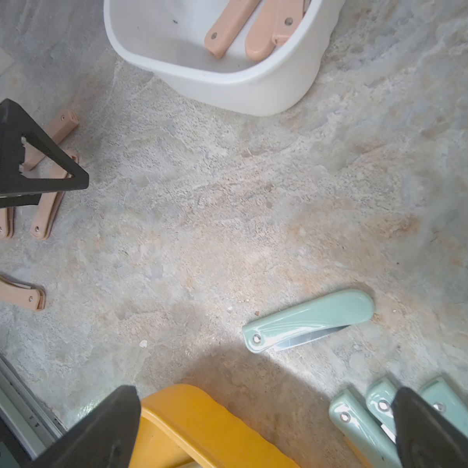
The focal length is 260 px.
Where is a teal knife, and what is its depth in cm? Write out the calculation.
Position in the image: (306, 322)
Opposite edges: (245, 343), (372, 300)
Apparent span = √((372 - 245)² + (343 - 300)²) = 134 px
Real span ≈ 10.0 cm
Depth = focal length · real span / apparent span = 260 · 10.0 / 134 = 19.4 cm
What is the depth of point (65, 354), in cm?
28.7
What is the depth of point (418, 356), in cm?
17.5
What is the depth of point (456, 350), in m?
0.17
